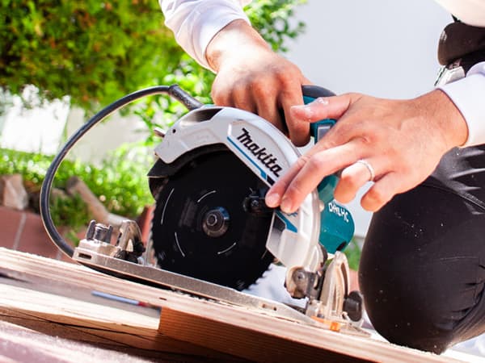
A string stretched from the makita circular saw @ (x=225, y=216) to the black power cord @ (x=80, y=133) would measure 0.34 m.
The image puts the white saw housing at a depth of 1.29 m.
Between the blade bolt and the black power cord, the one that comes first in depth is the blade bolt.
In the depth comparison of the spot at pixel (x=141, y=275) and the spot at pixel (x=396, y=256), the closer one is the spot at pixel (x=141, y=275).
